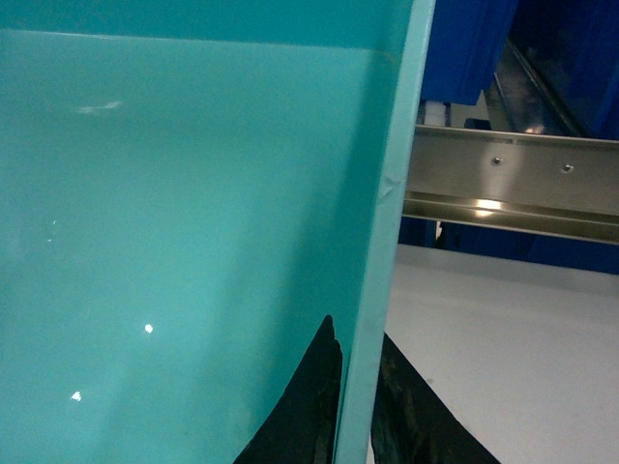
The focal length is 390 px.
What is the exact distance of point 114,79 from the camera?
7.58 inches

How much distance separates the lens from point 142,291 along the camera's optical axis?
16.8 cm

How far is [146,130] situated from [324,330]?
14.8 centimetres

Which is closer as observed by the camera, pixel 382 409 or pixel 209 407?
pixel 382 409

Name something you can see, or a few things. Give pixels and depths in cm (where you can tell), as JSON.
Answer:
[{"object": "bin", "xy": [175, 193], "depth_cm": 17.7}, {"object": "steel rail", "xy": [513, 185]}]

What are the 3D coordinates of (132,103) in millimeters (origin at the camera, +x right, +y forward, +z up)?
(-89, 189, 66)

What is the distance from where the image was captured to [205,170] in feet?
0.582

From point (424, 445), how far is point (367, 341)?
0.068 feet

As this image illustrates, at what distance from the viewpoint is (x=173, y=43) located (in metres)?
0.192

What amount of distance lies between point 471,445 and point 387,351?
0.075 ft

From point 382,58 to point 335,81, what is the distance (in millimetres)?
24

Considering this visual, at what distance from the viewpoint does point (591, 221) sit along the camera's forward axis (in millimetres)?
365

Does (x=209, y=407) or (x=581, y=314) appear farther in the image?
(x=581, y=314)

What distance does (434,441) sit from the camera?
63 millimetres

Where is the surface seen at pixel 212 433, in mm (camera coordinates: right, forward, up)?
(-40, 152, -76)

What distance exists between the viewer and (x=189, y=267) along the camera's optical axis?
0.552 ft

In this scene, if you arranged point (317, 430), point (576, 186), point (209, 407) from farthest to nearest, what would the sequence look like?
point (576, 186), point (209, 407), point (317, 430)

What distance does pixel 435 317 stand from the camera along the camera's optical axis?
0.417 metres
